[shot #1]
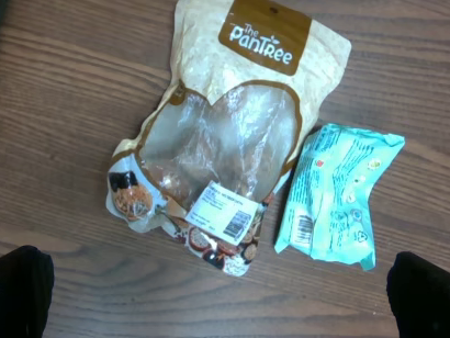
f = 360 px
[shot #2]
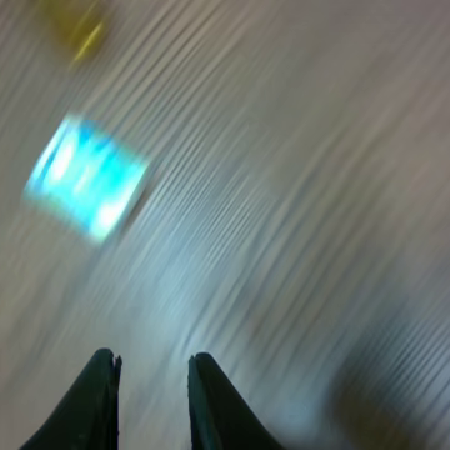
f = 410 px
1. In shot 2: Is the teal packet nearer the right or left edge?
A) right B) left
B
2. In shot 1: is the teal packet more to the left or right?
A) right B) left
A
